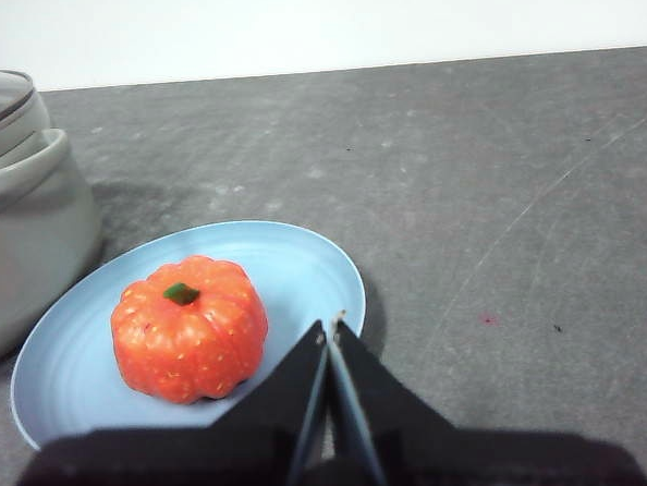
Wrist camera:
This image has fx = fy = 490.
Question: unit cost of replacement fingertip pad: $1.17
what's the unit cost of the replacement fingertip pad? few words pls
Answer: $1.17 each

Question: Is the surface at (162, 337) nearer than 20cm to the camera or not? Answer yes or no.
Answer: no

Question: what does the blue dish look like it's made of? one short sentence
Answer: It looks like it's made of plastic.

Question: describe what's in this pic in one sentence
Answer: A small orange-red toy pumpkin sits on a light blue plate on a grey surface, with a pale pot-like container at the left edge and dark gripper jaws at the bottom.

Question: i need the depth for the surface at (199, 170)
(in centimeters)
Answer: 51.7

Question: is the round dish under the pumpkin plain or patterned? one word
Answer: Plain

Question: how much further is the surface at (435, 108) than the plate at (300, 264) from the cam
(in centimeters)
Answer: 22.0

